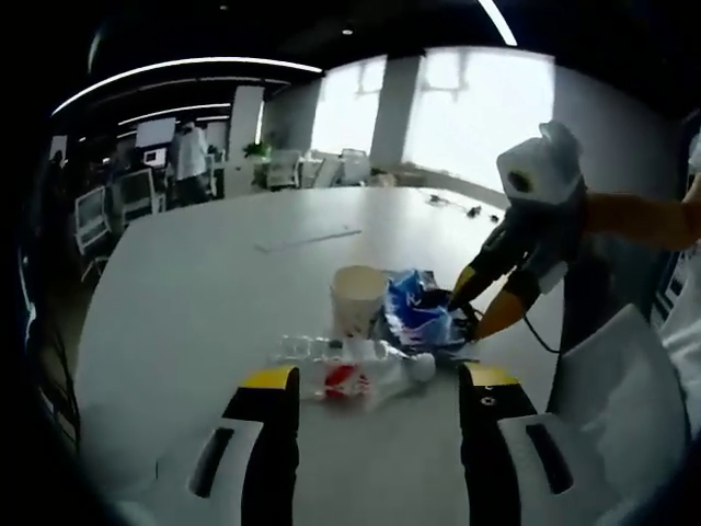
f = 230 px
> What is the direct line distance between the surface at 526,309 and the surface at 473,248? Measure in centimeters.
56.8 cm
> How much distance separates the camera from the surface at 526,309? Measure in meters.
0.153 m
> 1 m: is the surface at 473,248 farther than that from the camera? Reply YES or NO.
NO
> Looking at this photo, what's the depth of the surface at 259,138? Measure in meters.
4.872 m
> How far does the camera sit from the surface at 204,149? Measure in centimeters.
179.6 cm
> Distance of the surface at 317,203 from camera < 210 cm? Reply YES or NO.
YES
